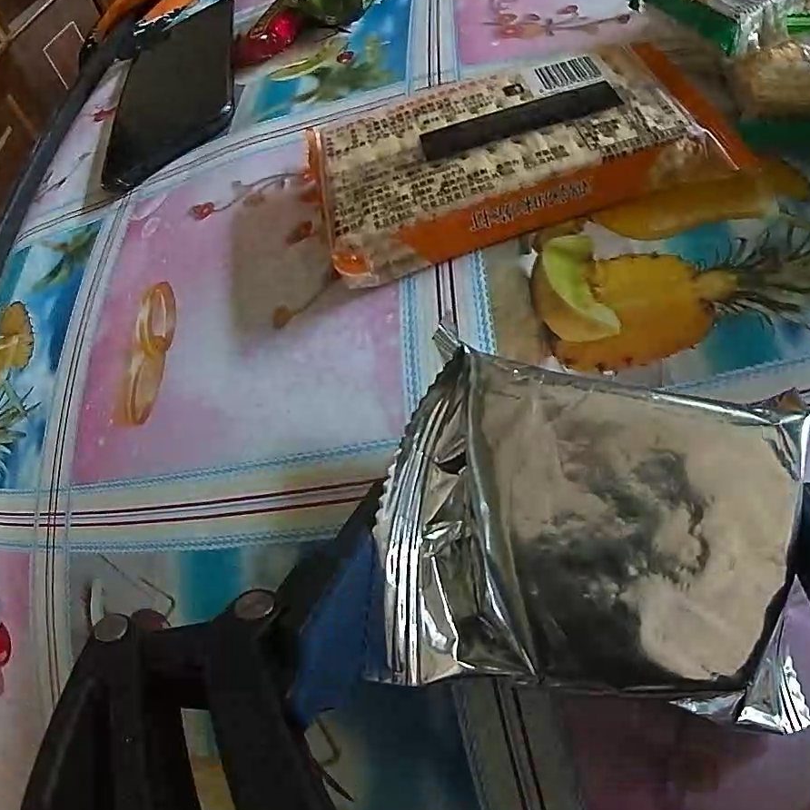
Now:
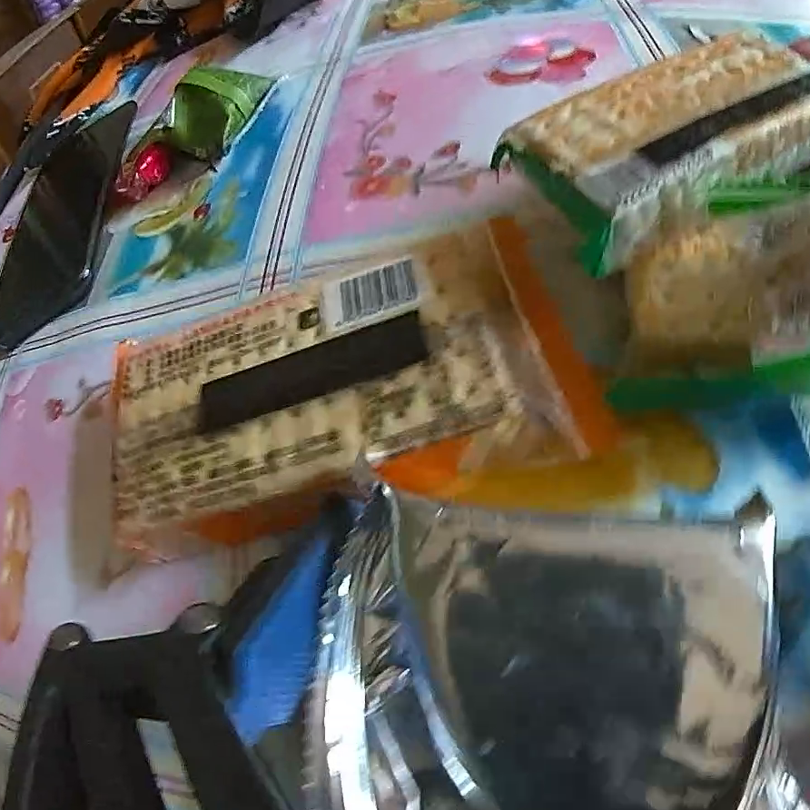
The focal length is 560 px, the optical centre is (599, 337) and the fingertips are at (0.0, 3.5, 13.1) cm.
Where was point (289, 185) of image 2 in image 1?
[432, 32]
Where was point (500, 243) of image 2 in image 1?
[641, 53]
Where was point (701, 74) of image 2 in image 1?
out of view
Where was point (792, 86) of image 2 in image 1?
out of view
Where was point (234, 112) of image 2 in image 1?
out of view
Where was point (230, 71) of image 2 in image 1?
out of view
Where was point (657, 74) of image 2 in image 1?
out of view
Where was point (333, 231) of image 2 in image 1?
[485, 57]
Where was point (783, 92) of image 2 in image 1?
out of view
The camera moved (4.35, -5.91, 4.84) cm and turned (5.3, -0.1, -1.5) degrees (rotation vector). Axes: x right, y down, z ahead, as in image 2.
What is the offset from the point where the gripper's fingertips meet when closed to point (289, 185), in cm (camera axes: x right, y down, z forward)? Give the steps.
In image 1: (432, 32)
Lens distortion: too large to triangulate
Depth by eye ≈ 17.6 cm
Right of the camera ≈ -11.3 cm
Down from the camera ≈ -5.5 cm
From the fingertips = (right, down, depth) - fingertips = (-11.3, -5.5, 17.6) - (0.0, 3.5, 13.1) = (-11.3, -9.0, 4.5) cm
Is that point where the fingertips would close? no
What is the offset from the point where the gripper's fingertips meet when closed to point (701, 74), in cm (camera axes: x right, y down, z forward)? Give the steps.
In image 1: out of view, so can't triangulate
Depth by eye ≈ 14.4 cm
Right of the camera ≈ 2.9 cm
Down from the camera ≈ -7.4 cm
From the fingertips = (right, down, depth) - fingertips = (2.9, -7.4, 14.4) - (0.0, 3.5, 13.1) = (2.9, -10.9, 1.3) cm
Is that point where the fingertips would close? no
